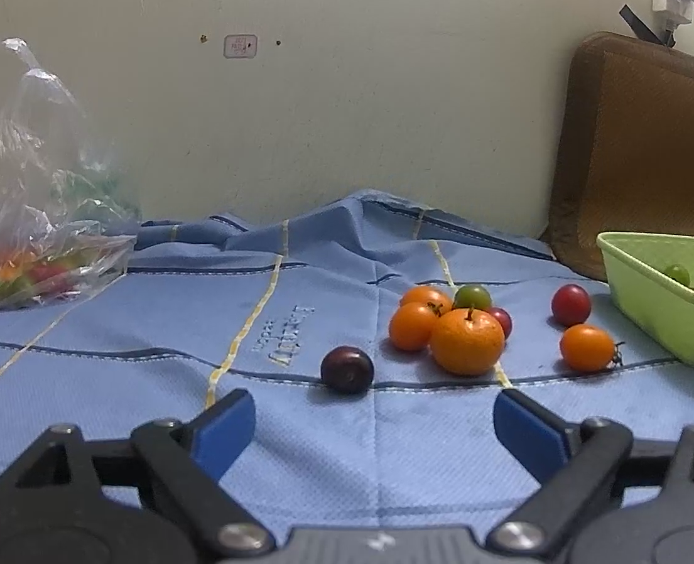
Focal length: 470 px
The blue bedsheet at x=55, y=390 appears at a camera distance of 8.8 in.
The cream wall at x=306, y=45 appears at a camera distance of 16.8 in.
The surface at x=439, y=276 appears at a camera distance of 15.6 in.
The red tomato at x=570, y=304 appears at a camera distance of 11.8 in.
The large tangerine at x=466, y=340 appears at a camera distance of 9.4 in.
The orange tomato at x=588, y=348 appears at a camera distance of 9.5 in.
